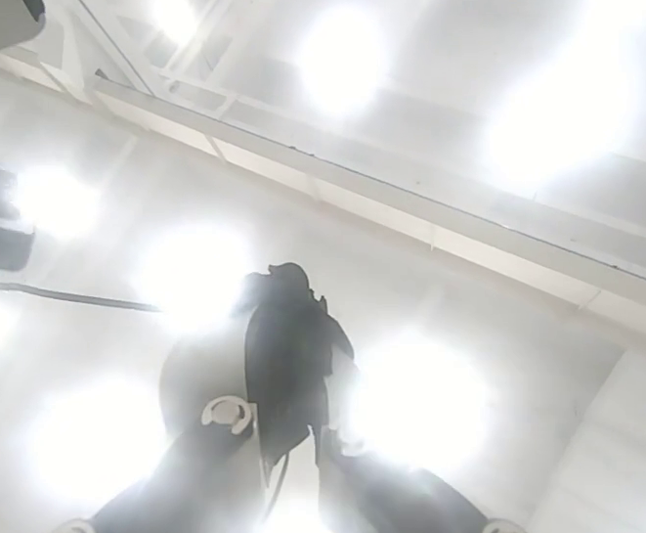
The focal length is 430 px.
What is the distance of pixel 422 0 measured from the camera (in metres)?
6.030

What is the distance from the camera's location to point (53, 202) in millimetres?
6427

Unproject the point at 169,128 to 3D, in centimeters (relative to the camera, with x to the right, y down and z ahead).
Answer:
(-230.2, -198.0, 664.3)

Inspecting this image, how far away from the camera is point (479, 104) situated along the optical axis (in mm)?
5607

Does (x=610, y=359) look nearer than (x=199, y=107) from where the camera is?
Yes

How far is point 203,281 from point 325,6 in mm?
4057

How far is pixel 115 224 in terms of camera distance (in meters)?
6.436

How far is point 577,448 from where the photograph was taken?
5.106 m

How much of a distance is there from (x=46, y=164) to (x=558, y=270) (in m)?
7.117

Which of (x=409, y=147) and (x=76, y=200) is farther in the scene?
(x=76, y=200)

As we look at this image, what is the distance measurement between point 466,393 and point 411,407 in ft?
2.257

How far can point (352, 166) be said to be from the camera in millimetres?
5758

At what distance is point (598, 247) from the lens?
16.385ft

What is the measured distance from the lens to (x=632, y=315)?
4.716 meters

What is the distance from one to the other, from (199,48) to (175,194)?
2.205 m

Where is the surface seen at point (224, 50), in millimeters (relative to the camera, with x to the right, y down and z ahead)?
(-1497, -3118, 6845)

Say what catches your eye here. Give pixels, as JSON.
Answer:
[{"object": "tie", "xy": [59, 294]}]

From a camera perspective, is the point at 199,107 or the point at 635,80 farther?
the point at 199,107
